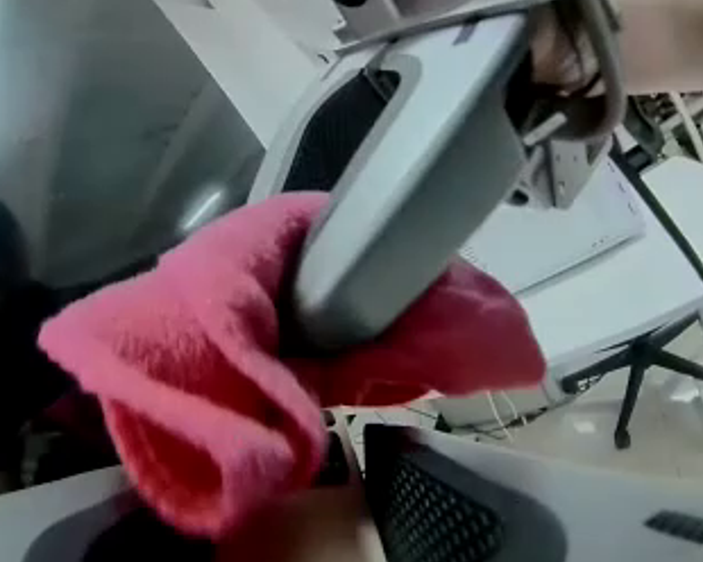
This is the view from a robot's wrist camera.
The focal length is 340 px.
How far does point [121, 331] lie from the point of view of this shot in cm? Answer in JSON.
Answer: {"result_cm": 5.4}
Point [407, 492] is how far from the cloth at pixel [214, 372] in cm? Answer in JSON.
Answer: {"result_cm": 5.1}
Please determine how far apart point [121, 331] and point [402, 182] are. Use cm. Answer in JSON.
Answer: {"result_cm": 7.0}
What is the distance between the camera and point [407, 492] in cm? Answer in JSON.
Answer: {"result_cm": 7.2}
Need depth of the cloth at pixel [214, 372] from the camera. Use cm. Answer in JSON.
Answer: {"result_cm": 5.9}
how far past point [266, 257] is point [291, 21], depth-wise
Use cm. Answer in JSON.
Answer: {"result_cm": 200.3}
I want to know how far point [352, 361] is from the camera. Use cm. Answer in JSON.
Answer: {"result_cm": 10.0}
Compute the depth of point [105, 71] in camera coordinates. Use cm. Answer in JSON.
Answer: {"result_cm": 32.4}
